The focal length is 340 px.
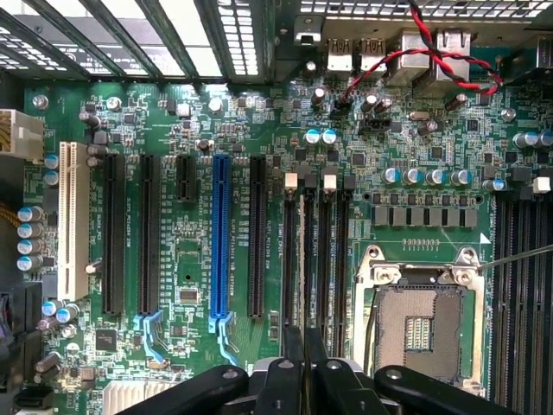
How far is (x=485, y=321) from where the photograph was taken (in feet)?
0.657

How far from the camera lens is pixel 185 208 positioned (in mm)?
197

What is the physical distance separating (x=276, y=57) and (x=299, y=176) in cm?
7.0

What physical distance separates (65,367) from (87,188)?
0.106 m

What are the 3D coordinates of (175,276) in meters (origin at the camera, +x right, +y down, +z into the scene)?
(-0.058, 0.038, 0.198)

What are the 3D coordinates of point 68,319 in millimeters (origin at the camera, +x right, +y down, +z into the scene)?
(-116, 61, 189)

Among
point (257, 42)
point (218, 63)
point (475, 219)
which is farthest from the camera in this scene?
point (475, 219)

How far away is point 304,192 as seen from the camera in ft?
0.636

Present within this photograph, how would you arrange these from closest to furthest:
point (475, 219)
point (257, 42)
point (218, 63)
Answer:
point (257, 42) < point (218, 63) < point (475, 219)

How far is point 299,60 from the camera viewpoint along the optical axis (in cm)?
19.6

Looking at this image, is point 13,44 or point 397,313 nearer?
point 13,44

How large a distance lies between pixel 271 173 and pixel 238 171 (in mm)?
19

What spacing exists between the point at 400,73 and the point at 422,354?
15.9 centimetres

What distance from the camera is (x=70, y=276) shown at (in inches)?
7.17

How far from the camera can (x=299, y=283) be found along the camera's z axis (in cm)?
19.6

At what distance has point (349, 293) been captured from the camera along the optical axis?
0.198 metres

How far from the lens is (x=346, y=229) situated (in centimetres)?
19.3

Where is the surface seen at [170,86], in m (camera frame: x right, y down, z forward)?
(-0.061, -0.072, 0.196)

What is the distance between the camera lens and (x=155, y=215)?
0.639 ft

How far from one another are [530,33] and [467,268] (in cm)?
12.7

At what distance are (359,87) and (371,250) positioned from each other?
0.095 metres

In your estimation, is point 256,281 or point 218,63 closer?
point 218,63
